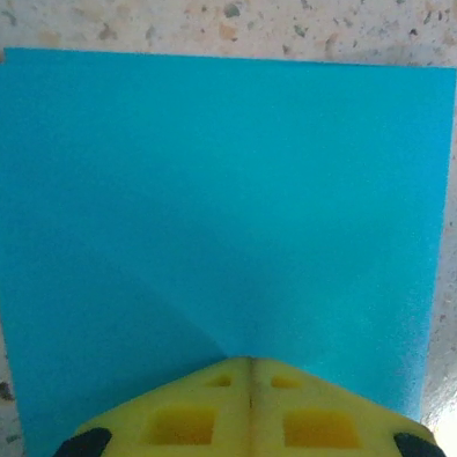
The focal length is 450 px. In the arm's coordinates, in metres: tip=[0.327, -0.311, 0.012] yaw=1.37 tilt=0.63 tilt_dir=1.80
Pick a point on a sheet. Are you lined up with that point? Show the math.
Sheet: pixel (209, 184)
Spot straight below the gripper: (245, 379)
Error right in the image ~ -0.008 m
Error up in the image ~ 0.042 m
Image right, in the arm's axes = (cos(yaw), sin(yaw)) = (cos(1.37), sin(1.37)) = (0.199, 0.980)
Image up, in the arm's axes = (-sin(yaw), cos(yaw)) = (-0.980, 0.199)
Move = error right * image right + error up * image up = -0.008 * (0.199, 0.980) + 0.042 * (-0.980, 0.199) = (-0.043, 0.001) m
Goal = tip + move = (0.327, -0.311) + (-0.043, 0.001) = (0.284, -0.310) m
Distance to move = sqrt((-0.043)**2 + 0.001**2) = 0.043 m
Lined up (within 0.02 m)? 0.043 >= 0.02, so no
